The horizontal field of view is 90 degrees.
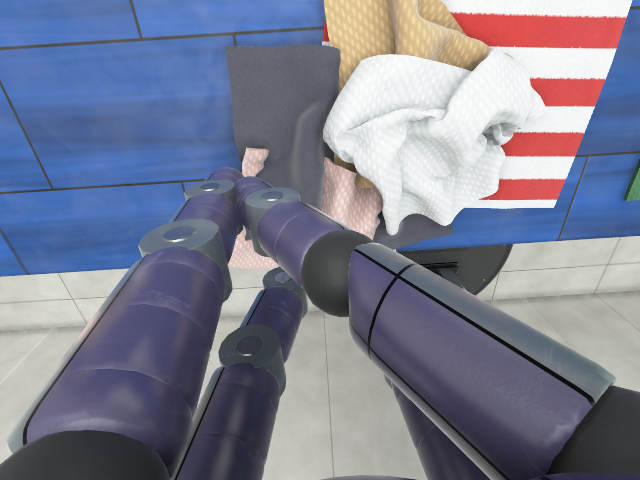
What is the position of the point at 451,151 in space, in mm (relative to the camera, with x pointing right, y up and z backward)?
(118, 79, -284)

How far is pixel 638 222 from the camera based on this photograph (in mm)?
385

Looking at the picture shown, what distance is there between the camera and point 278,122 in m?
0.31

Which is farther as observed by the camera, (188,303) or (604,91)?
(604,91)

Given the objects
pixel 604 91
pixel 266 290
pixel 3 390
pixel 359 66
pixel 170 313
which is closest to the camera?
pixel 170 313

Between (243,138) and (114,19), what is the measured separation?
141mm

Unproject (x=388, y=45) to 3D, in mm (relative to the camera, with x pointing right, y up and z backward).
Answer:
(60, 171, -280)

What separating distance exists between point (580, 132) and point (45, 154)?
55.1 centimetres

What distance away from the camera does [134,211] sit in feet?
1.18

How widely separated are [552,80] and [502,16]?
8.1 cm

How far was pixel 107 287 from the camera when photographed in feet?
4.31

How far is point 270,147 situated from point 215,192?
20.8 centimetres

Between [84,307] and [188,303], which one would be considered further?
[84,307]

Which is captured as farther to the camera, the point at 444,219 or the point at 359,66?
the point at 444,219

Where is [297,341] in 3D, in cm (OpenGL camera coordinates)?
(-8.9, -40.3, -126.2)

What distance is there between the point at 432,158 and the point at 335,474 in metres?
0.90

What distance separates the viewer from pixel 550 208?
1.222ft

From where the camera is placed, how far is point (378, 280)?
6.5 cm

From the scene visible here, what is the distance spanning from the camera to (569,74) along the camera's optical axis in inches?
11.91

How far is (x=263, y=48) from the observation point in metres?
0.28

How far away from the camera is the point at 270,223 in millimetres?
98

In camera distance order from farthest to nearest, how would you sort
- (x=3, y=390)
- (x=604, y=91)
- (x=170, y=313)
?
(x=3, y=390) > (x=604, y=91) > (x=170, y=313)

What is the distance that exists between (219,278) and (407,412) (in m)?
0.07
